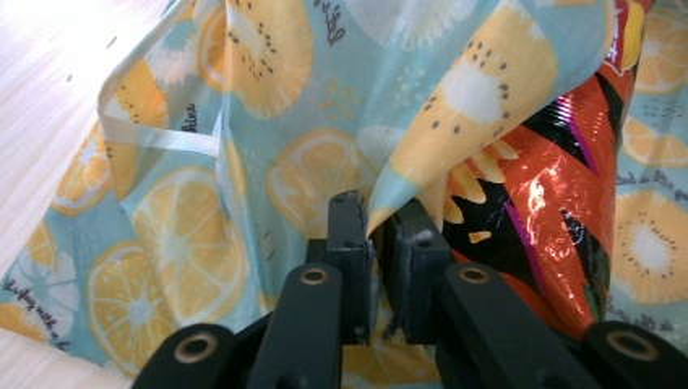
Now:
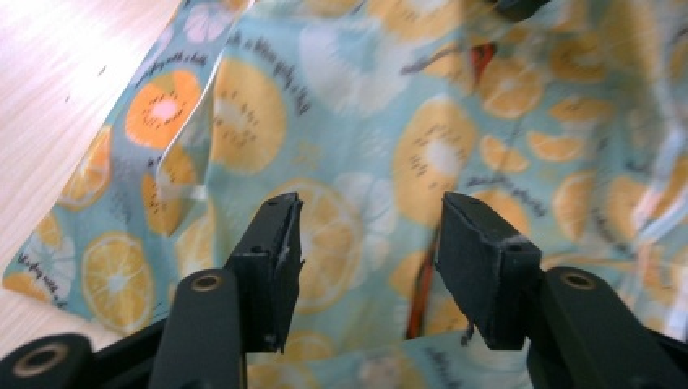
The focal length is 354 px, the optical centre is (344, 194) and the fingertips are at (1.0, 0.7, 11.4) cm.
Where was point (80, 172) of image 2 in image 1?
[83, 163]
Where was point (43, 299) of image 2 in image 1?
[38, 337]
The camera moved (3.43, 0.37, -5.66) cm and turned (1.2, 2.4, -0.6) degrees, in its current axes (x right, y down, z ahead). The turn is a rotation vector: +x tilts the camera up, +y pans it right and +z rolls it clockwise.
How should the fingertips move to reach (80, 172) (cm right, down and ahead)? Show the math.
Same point in image 1: (83, 163)
Lens distortion: small
With the camera's turn undone = (83, 163) rotated by (-1.2, -2.4, 0.6) degrees = (60, 167)
Parallax in x = 60 - 80 = -20 px
Pixels from centre = 60 - 344 = -284 px
Depth = (focal length * move right - pixels from centre * move ahead) / parallax = (354 * 3.43 - (-284) * (-5.66)) / (-20) = (1214.22 - 1607.44) / (-20) = -393.22 / (-20) = 19.7 cm
Right of the camera: about -14.9 cm
Down from the camera: about -1.3 cm
From the fingertips = (right, down, depth) - fingertips = (-14.9, -1.3, 19.7) - (1.0, 0.7, 11.4) = (-15.9, -2.0, 8.3) cm
Between the fingers? no
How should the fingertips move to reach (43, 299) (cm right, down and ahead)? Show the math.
Same point in image 1: (38, 337)
Lens distortion: small
With the camera's turn undone = (38, 337) rotated by (-1.2, -2.4, 0.6) degrees = (7, 348)
Parallax in y = 348 - 299 = 49 px
Pixels from centre = 348 - 194 = 154 px
Depth = (focal length * move down - pixels from centre * move ahead) / parallax = (354 * 0.37 - 154 * (-5.66)) / 49 = (130.98 - (-871.64)) / 49 = 1002.62 / 49 = 20.5 cm
Right of the camera: about -17.7 cm
Down from the camera: about 6.1 cm
From the fingertips = (right, down, depth) - fingertips = (-17.7, 6.1, 20.5) - (1.0, 0.7, 11.4) = (-18.7, 5.4, 9.1) cm
Between the fingers? no
